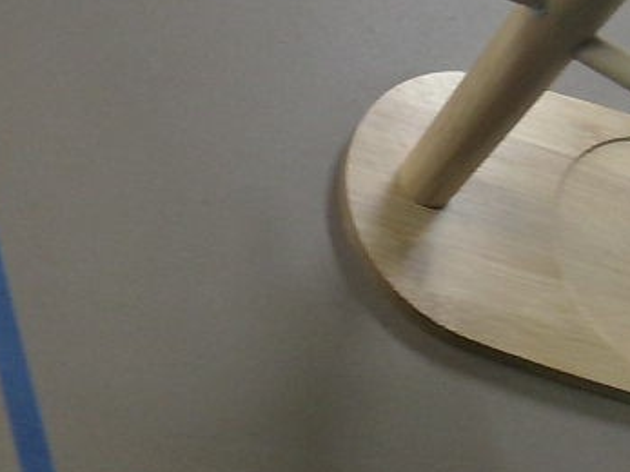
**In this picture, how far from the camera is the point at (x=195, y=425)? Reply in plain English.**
The point at (x=195, y=425) has a depth from the camera of 11.6 inches.

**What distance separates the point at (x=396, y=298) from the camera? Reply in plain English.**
The point at (x=396, y=298) lies at roughly 13.0 inches from the camera.

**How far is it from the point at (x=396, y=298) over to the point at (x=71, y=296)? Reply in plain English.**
The point at (x=396, y=298) and the point at (x=71, y=296) are 4.8 inches apart.

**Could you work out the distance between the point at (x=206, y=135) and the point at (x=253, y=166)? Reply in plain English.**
From the point at (x=206, y=135) to the point at (x=253, y=166) it is 0.9 inches.

